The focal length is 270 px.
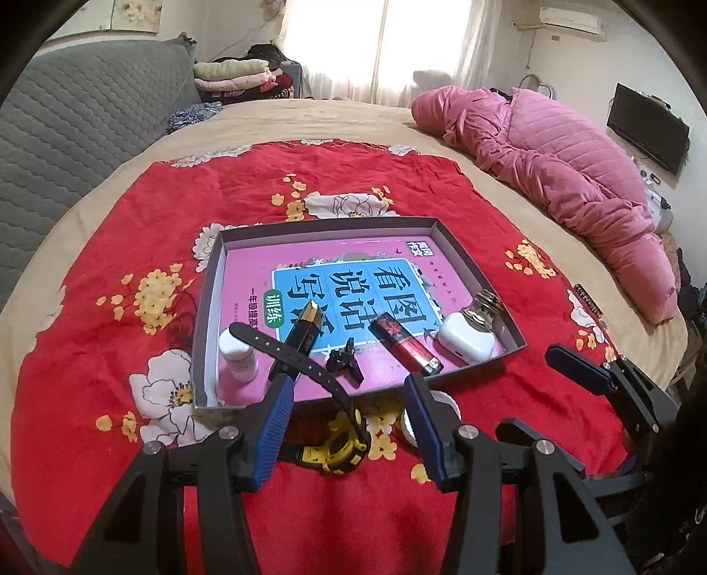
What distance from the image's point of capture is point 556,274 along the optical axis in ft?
1.21

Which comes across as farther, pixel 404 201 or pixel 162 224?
pixel 404 201

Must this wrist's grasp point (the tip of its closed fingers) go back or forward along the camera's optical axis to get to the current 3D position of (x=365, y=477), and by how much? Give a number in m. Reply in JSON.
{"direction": "forward", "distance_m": 0.047}

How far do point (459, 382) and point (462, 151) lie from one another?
915 millimetres

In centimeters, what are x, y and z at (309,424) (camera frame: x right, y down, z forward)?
(-3.3, 9.4, 20.5)

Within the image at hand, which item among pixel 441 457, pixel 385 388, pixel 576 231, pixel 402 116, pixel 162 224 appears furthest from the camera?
pixel 402 116

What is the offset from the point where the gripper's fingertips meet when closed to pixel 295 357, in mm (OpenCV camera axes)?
(-33, -5, 32)

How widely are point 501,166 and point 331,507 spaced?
2.958 feet

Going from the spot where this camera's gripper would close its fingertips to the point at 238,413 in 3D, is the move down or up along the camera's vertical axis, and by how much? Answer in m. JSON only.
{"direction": "down", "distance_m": 0.040}

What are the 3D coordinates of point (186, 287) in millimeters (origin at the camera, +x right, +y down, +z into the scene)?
(-186, -25, 267)

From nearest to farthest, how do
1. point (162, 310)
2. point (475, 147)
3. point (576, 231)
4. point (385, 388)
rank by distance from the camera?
point (385, 388)
point (162, 310)
point (576, 231)
point (475, 147)

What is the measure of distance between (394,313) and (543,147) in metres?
0.87

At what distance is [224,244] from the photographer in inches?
12.18

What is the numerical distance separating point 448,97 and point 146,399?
1221 millimetres

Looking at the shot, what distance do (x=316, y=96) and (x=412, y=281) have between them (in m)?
2.71

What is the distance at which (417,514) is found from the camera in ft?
0.51

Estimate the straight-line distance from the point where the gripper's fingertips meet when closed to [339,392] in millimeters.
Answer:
42

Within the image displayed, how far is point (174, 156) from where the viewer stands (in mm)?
550

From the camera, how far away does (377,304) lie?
28.2 centimetres

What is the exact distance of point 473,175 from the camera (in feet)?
2.15

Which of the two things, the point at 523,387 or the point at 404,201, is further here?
the point at 404,201

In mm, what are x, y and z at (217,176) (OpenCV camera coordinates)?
(-270, -269, 456)

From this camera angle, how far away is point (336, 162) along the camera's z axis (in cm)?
52.7

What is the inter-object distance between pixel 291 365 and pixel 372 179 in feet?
1.48

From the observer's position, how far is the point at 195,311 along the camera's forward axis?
0.25 metres

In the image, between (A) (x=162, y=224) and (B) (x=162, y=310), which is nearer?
(B) (x=162, y=310)

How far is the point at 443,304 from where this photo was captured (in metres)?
0.29
